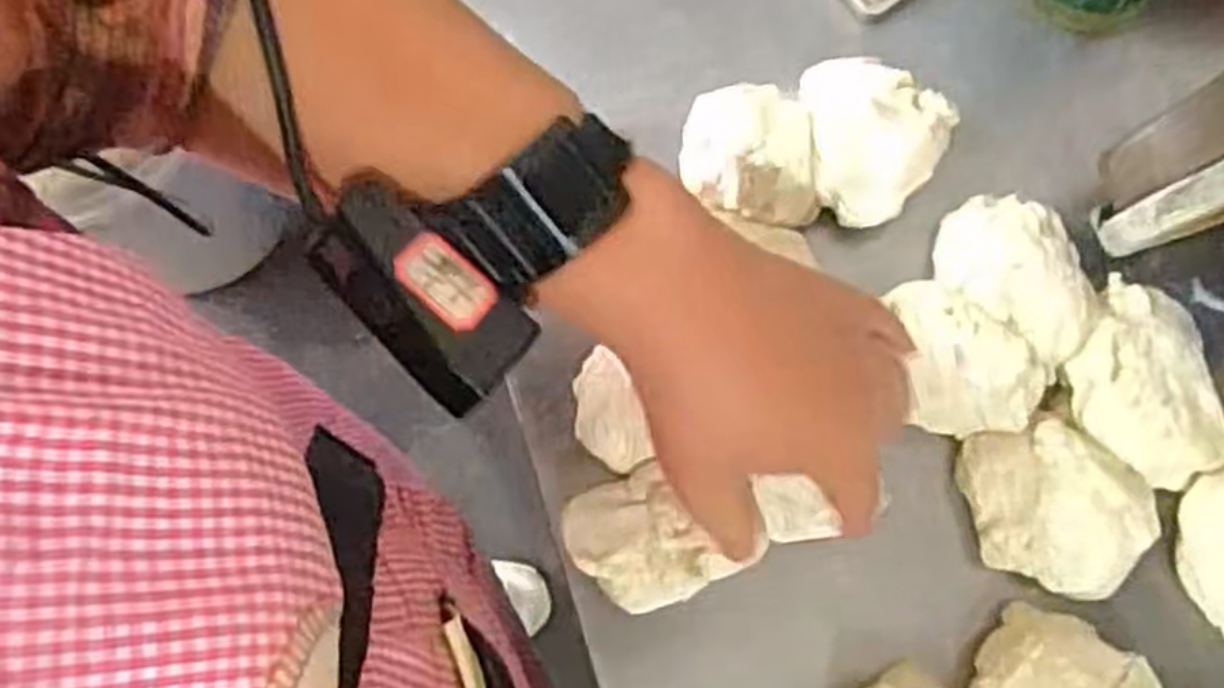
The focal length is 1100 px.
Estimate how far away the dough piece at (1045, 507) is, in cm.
46.1
